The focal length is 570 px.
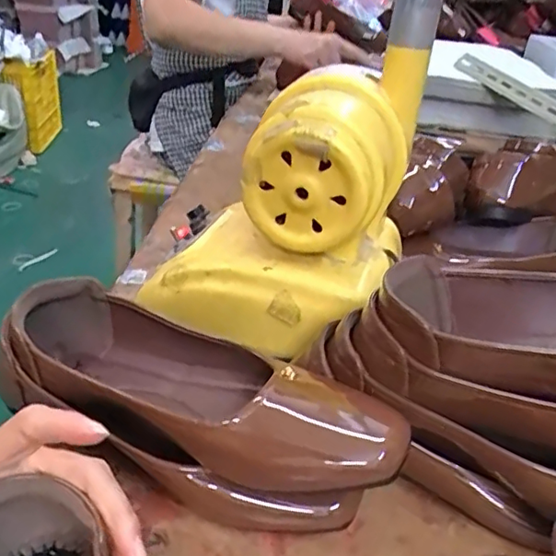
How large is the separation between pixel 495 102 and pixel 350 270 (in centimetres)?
72.8

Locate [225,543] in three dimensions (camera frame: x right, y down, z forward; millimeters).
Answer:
(-30, 150, 324)

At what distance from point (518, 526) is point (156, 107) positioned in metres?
1.107

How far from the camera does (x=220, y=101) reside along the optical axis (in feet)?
4.024

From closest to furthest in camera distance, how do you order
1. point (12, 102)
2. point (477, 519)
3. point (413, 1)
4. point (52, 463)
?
point (52, 463)
point (477, 519)
point (413, 1)
point (12, 102)

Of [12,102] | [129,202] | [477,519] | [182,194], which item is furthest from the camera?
[12,102]

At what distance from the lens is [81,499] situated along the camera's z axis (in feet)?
0.863

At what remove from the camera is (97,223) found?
2478mm

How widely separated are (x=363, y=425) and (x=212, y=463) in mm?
82

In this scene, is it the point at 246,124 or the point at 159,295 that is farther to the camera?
the point at 246,124

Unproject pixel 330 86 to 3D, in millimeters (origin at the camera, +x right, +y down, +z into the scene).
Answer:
(40, -148, 445)

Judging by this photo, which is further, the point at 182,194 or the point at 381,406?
the point at 182,194

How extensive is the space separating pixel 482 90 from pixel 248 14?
0.491 m

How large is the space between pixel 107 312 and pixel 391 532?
9.17 inches

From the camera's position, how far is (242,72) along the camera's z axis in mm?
1304

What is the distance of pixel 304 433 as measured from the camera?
0.295 metres

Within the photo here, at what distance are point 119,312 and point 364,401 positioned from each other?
18.2 cm

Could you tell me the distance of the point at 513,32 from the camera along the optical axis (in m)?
1.710

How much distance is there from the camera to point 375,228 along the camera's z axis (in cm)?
49.0

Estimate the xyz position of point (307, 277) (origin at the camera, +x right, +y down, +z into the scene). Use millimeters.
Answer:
(22, 0, 429)

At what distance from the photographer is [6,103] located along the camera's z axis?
8.052ft

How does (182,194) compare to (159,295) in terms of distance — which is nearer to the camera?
(159,295)

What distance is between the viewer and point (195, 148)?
1.186 meters
